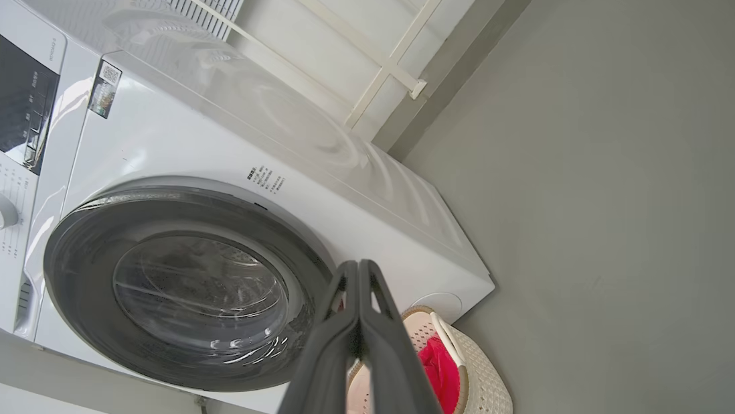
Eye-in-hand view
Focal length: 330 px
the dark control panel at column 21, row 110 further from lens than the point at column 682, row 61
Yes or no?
No.
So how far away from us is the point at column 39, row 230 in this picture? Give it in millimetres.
453
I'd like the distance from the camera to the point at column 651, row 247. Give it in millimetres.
450
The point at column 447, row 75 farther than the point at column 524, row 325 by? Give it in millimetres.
614
